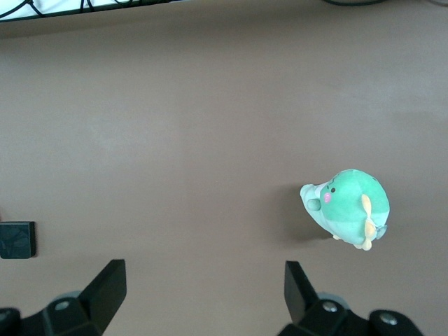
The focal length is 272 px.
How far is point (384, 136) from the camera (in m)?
0.586
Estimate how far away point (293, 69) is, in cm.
58.7
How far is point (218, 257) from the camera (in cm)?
61.4
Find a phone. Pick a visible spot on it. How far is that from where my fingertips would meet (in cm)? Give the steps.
Where the fingertips would meet: at (208, 267), depth ≈ 16.4 cm
Phone: at (15, 239), depth ≈ 61.4 cm
Forward = object depth - fingertip depth = 61.4 - 16.4 = 45.0 cm
Right of the fingertips ≈ -47.1 cm
Down from the fingertips ≈ 10.0 cm
Total distance = √(forward² + right² + down²) = √(45.0² + (-47.1)² + 10.0²) = 65.9 cm
